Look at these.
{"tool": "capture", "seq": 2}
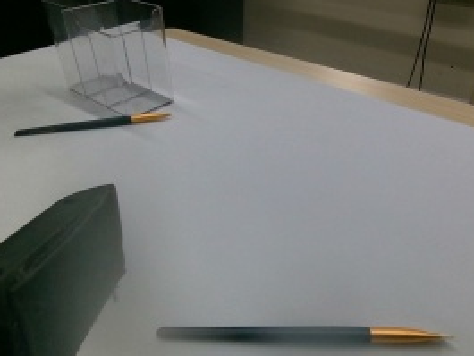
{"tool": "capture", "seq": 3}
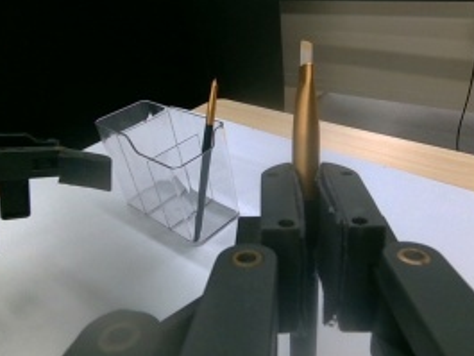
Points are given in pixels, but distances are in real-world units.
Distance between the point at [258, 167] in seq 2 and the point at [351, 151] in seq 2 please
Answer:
Around 0.088 meters
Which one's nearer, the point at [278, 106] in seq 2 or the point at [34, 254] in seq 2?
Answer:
The point at [34, 254] in seq 2
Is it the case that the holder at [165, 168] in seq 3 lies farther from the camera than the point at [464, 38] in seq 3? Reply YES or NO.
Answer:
NO
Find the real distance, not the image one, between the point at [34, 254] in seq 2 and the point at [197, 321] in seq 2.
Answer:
Around 0.163 meters
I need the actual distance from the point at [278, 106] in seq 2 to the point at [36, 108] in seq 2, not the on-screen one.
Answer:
Around 0.260 meters
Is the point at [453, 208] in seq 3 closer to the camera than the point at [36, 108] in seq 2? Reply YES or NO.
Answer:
YES
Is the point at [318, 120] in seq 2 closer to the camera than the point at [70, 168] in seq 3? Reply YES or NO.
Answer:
NO
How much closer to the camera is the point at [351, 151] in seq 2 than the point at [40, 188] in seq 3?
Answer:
0.161 meters
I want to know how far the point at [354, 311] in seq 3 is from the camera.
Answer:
Around 0.079 meters
